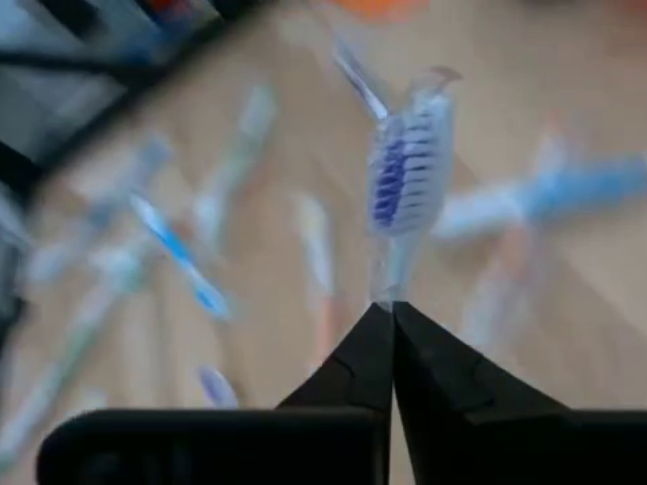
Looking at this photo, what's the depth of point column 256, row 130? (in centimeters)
Roughly 41.2cm from the viewpoint.

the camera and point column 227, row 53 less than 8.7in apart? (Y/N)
N.

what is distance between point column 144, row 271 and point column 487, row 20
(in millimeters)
approx 345mm

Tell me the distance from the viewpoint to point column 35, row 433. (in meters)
It's 0.338m away.

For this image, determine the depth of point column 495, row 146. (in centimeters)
Depth: 26.3cm.

